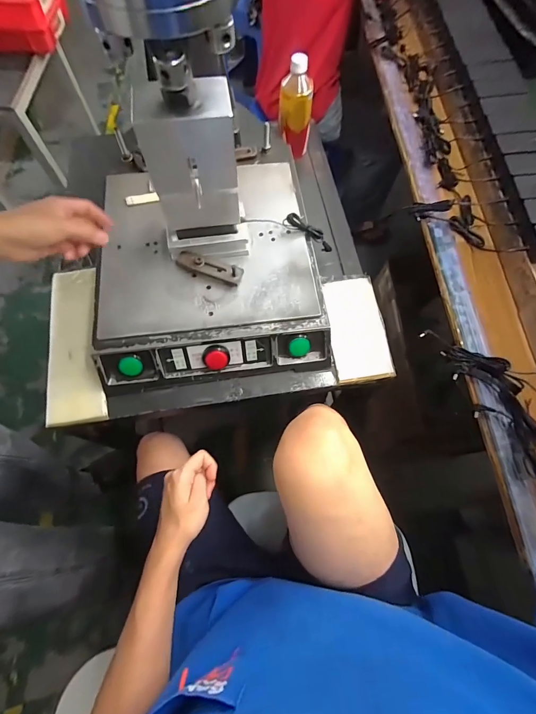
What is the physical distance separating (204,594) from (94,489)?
2.565 ft

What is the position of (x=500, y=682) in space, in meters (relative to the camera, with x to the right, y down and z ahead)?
(0.156, 0.218, 0.226)

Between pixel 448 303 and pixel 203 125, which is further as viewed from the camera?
pixel 448 303

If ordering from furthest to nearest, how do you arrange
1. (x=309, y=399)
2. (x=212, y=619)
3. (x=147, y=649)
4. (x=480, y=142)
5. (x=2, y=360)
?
(x=2, y=360) → (x=309, y=399) → (x=480, y=142) → (x=212, y=619) → (x=147, y=649)

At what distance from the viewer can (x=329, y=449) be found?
369 millimetres

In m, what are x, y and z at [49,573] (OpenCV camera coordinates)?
(-0.385, 0.381, 0.594)

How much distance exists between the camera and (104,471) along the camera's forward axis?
3.567ft

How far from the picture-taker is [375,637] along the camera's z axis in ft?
0.943

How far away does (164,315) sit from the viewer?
53.9 centimetres

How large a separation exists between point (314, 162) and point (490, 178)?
0.364m

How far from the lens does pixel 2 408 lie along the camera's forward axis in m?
1.244

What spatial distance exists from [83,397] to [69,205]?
304 millimetres

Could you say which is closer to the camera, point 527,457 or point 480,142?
point 527,457

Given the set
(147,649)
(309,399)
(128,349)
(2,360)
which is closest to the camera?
(147,649)

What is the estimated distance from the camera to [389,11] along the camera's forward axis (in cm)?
83.0

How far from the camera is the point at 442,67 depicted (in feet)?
2.415

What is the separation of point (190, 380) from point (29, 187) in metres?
1.622

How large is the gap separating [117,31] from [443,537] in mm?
1206

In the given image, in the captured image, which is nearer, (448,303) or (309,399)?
(448,303)

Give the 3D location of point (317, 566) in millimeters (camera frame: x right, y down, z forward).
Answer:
(59, 254, 408)

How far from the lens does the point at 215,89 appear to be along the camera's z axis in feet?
1.241

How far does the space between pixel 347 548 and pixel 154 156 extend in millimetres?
505

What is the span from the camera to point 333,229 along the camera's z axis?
28.09 inches
